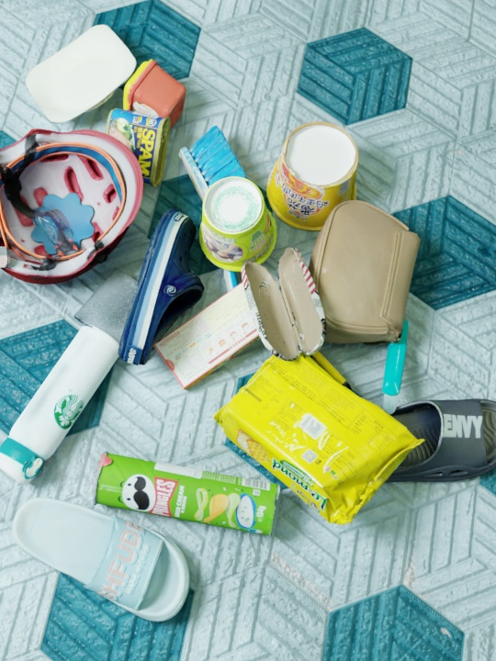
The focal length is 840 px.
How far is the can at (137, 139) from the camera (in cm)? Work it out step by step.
Opposite edges: (166, 117), (152, 185)
Physical size across the view ≈ 10.2 cm
Size in pixels = √((166 − 152)² + (185 − 117)²) = 69 px
Distance from the camera = focal length × physical size ÷ size in pixels = 840 × 10.2 ÷ 69 = 124.2 cm
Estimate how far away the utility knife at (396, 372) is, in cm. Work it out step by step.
Opposite edges: (404, 320), (391, 413)
Physical size across the view ≈ 13.0 cm
Size in pixels = √((404 − 391)² + (413 − 320)²) = 94 px
Distance from the camera = focal length × physical size ÷ size in pixels = 840 × 13.0 ÷ 94 = 116.2 cm
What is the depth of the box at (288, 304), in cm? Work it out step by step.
Opposite edges: (284, 251), (316, 352)
Physical size across the view ≈ 14.2 cm
Size in pixels = √((316 − 284)² + (352 − 251)²) = 106 px
Distance from the camera = focal length × physical size ÷ size in pixels = 840 × 14.2 ÷ 106 = 112.5 cm
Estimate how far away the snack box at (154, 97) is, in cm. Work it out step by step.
Opposite edges: (124, 84), (183, 107)
Physical size across the view ≈ 9.7 cm
Size in pixels = √((183 − 124)² + (107 − 84)²) = 63 px
Distance from the camera = focal length × physical size ÷ size in pixels = 840 × 9.7 ÷ 63 = 129.3 cm
